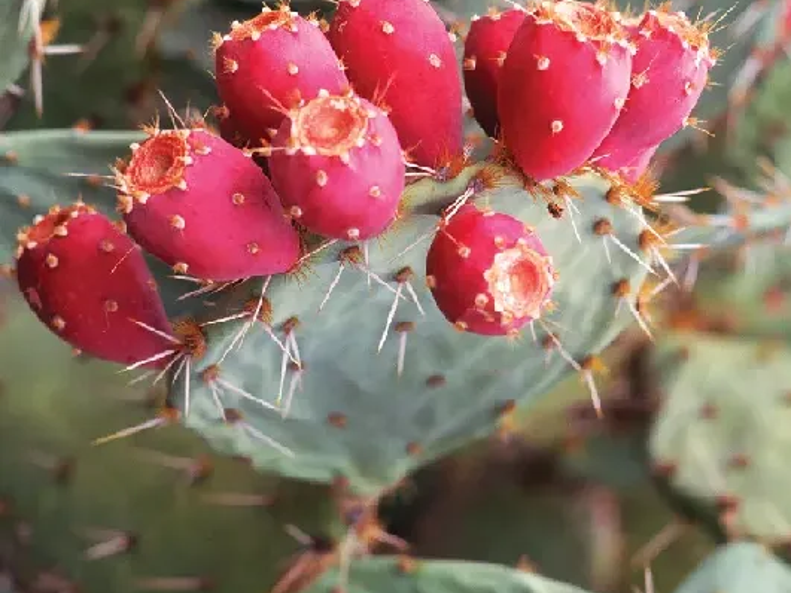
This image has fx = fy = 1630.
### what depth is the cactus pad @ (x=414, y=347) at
approx. 22.9 inches

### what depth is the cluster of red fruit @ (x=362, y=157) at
approx. 18.0 inches

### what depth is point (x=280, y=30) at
approx. 19.5 inches

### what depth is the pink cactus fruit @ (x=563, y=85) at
approx. 18.6 inches

